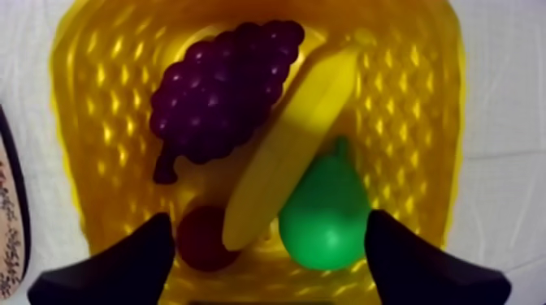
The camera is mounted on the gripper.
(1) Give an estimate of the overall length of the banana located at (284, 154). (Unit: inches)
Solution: It comes to about 5.8 in.
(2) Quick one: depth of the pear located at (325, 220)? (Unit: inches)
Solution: It's roughly 7.4 in from the lens.
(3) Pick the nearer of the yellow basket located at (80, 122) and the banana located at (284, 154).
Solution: The yellow basket, it seems.
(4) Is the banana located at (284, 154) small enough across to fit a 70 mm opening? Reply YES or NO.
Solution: YES
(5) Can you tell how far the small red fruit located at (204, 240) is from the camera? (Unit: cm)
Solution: The small red fruit located at (204, 240) sits about 19.9 cm away.
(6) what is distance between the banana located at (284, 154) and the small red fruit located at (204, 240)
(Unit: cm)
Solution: Estimated: 7.9 cm.
